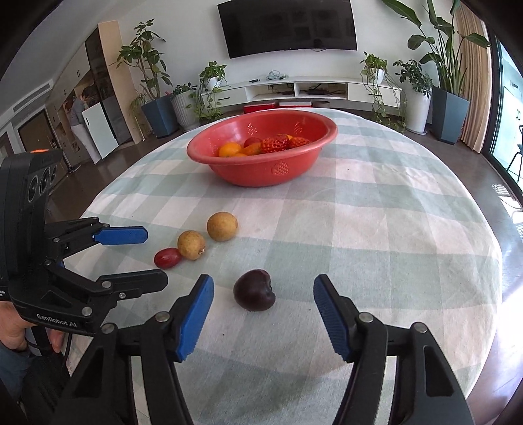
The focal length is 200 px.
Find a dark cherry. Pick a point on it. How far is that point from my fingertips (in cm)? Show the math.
Where the fingertips would meet: at (263, 282), depth: about 12.9 cm
Dark cherry: at (254, 289), depth: about 12.8 cm
Ahead = object depth - fingertip depth = 12.8 - 12.9 = -0.1 cm
Right of the fingertips: about -0.6 cm
Down from the fingertips: about 0.5 cm
Straight-line distance = sqrt(ahead^2 + right^2 + down^2) = sqrt((-0.1)^2 + (-0.6)^2 + 0.5^2) = 0.8 cm
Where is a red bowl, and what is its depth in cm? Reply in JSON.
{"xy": [261, 176], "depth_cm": 20.7}
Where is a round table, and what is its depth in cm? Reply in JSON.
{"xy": [391, 229], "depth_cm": 16.3}
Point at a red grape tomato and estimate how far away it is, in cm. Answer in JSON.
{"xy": [168, 258], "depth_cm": 16.7}
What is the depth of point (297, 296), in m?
0.141
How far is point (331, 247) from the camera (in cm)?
16.5
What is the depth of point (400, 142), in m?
0.289
